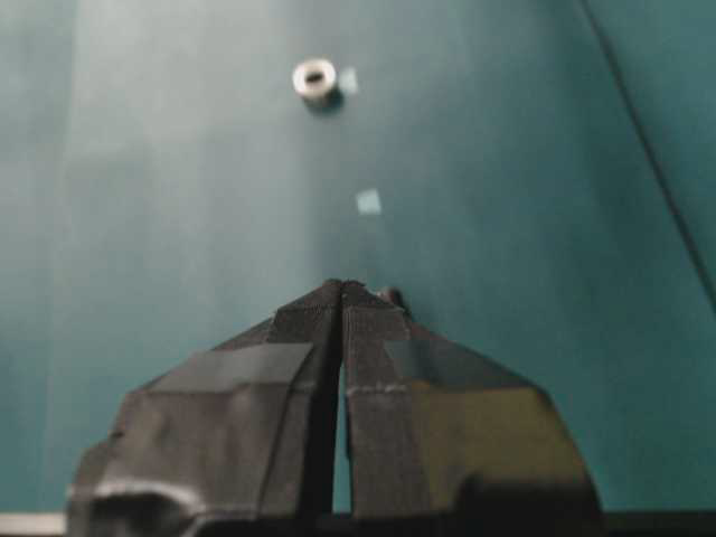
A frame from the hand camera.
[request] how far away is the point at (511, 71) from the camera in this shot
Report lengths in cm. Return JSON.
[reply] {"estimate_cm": 42.7}
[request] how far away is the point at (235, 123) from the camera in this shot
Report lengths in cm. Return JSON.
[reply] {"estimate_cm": 44.4}
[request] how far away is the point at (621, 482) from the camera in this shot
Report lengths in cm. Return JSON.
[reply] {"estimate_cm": 31.4}
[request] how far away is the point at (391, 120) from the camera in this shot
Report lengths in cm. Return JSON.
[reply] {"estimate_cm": 42.5}
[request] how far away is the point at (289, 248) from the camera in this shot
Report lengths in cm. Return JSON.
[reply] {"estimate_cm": 39.6}
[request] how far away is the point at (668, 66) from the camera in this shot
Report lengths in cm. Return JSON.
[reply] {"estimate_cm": 41.0}
